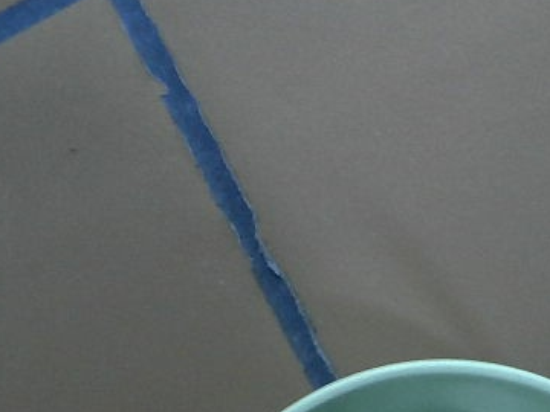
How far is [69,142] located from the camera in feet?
0.766

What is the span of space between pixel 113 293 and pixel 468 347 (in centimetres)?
11.2

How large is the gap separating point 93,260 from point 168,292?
0.026m

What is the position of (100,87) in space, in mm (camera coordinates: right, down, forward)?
(-57, -39, 234)

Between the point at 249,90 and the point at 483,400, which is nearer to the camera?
the point at 483,400

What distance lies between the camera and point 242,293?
225 mm

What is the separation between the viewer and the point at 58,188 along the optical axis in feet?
0.764

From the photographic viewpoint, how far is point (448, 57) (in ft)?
0.731

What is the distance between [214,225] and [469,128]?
0.087m

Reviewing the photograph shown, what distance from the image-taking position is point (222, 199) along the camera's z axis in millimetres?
227

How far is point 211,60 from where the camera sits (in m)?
0.231

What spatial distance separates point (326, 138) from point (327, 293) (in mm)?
49

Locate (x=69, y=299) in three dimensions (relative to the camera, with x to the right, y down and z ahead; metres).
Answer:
(-0.065, 0.029, 0.230)

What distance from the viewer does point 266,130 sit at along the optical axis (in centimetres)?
22.7

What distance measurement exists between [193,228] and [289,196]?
3.2 centimetres

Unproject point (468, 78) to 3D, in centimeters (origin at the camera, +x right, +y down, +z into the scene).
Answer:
(6.2, -4.1, 22.2)

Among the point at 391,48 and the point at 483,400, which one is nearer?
the point at 483,400

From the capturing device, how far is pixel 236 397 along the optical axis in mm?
223

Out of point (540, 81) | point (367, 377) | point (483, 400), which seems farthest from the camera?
point (540, 81)

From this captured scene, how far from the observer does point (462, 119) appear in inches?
8.71

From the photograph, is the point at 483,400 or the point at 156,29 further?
the point at 156,29

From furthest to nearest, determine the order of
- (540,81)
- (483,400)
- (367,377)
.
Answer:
(540,81)
(483,400)
(367,377)

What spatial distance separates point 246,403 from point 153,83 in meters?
0.106
